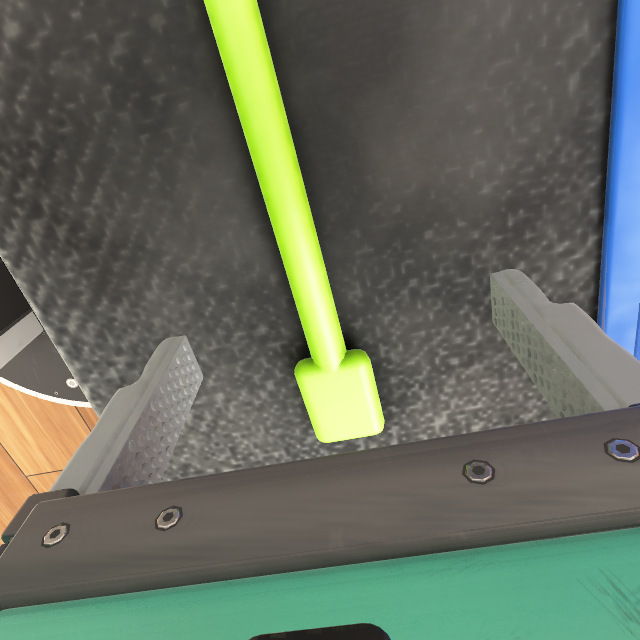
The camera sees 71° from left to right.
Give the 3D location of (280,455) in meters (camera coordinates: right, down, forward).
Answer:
(-0.021, 0.073, 0.242)

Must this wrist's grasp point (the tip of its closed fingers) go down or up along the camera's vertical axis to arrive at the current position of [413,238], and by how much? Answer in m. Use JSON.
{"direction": "up", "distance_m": 0.036}

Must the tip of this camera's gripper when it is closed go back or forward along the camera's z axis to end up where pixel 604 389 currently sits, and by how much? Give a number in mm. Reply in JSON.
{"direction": "back", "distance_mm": 70}

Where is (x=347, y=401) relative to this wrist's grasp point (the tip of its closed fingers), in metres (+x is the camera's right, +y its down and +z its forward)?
(0.006, 0.034, 0.040)

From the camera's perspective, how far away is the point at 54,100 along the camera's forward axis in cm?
16.0

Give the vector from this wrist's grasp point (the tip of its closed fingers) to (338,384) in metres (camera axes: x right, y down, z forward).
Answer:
(0.002, 0.026, 0.034)

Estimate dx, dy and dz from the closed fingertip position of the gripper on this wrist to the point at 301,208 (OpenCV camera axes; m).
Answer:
(-0.013, -0.044, 0.000)

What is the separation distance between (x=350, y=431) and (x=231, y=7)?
0.566 ft

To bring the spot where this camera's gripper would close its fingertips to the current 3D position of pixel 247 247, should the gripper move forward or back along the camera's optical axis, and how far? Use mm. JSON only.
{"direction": "forward", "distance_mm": 21}

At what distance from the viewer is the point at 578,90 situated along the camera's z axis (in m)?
0.156

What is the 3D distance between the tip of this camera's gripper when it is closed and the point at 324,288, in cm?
2.2

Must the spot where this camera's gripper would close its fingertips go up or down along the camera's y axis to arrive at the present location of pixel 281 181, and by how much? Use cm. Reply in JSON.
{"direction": "up", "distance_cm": 5.2}

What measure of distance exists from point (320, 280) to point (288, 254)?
0.055ft

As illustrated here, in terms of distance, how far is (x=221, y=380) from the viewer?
218 millimetres

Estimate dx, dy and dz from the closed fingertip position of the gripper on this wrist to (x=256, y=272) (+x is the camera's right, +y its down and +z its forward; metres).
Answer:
(-0.033, -0.023, 0.026)

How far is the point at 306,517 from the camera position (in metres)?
0.068

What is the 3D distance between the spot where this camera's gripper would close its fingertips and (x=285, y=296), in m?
0.040

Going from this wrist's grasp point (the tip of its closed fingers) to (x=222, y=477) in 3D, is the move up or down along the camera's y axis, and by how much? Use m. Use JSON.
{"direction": "down", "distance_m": 0.025}

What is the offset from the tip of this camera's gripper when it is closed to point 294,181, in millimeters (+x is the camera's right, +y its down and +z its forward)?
(-15, -53, -5)
